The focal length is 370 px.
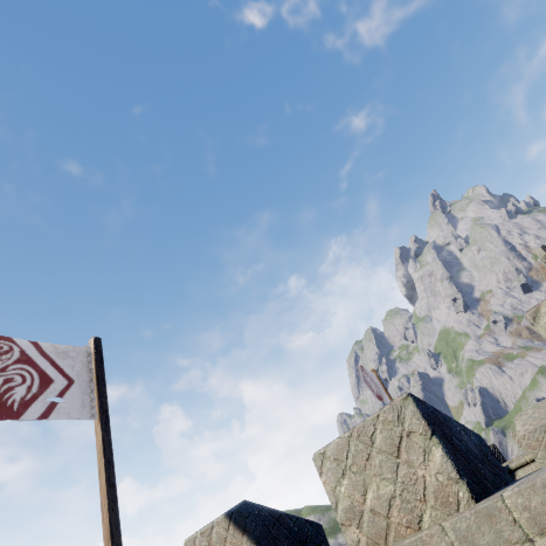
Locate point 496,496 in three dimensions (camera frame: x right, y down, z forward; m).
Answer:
(1.66, 1.65, 2.75)

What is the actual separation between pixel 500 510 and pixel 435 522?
27.2 inches

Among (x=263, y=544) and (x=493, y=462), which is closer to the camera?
(x=493, y=462)

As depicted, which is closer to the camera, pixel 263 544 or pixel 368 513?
pixel 368 513

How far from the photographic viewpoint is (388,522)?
3.37 m

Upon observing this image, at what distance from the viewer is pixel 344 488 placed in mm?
3729

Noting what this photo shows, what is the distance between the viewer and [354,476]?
12.1ft

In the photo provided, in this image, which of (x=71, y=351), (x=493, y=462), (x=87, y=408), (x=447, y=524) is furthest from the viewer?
(x=71, y=351)

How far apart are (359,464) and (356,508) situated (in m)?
0.39

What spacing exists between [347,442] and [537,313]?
2.13 meters

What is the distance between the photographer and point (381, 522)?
11.2 ft

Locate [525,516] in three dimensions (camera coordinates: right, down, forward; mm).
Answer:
(1724, 1656, 2527)

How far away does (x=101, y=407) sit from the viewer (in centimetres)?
640

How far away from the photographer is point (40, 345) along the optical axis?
6458 mm

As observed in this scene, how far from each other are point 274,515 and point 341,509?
1.36 meters

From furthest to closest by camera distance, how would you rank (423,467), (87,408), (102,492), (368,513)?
1. (87,408)
2. (102,492)
3. (368,513)
4. (423,467)

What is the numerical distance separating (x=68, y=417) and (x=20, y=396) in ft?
2.50

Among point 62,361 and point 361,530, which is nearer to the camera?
point 361,530

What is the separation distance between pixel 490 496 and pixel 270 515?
8.80 feet

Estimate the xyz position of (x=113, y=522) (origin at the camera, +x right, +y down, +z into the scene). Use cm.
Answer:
(-225, 354, 541)

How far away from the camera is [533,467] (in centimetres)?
1023

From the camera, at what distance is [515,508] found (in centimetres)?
258

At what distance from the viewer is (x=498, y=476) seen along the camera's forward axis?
11.8 feet
